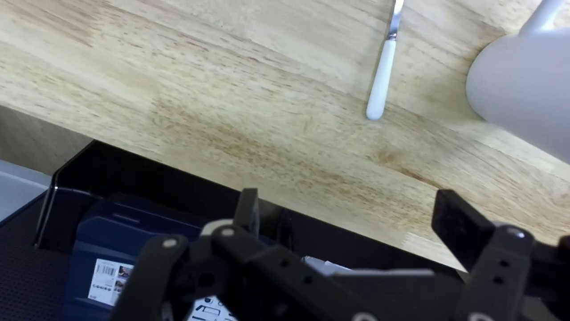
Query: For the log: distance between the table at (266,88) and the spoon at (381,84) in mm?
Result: ~90 millimetres
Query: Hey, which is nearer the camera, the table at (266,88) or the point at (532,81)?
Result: The closer one is the point at (532,81).
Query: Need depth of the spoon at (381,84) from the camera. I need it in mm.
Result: Maybe 256 millimetres.
